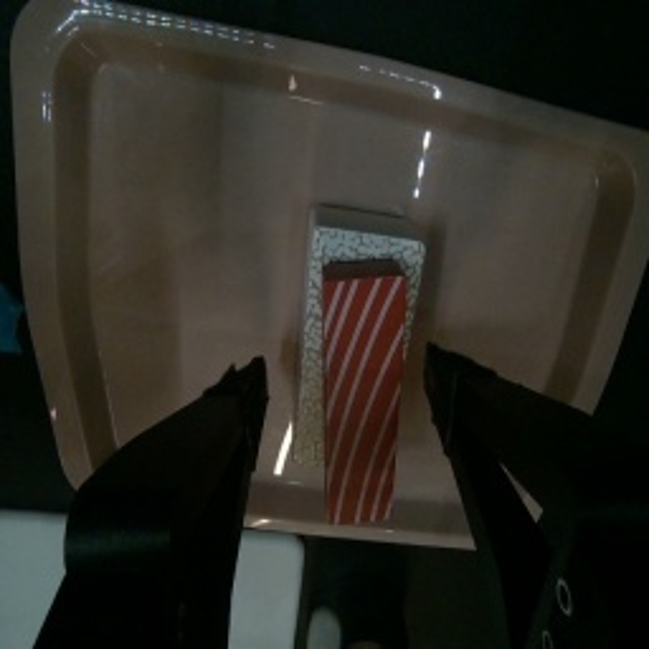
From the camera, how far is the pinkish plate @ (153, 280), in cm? Around 16 cm.
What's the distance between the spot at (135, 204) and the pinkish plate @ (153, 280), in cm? Around 2 cm.
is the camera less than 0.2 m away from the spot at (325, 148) Yes.
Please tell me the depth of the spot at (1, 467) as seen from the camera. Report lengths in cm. Around 18 cm.
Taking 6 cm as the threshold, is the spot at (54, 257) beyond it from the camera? Yes.
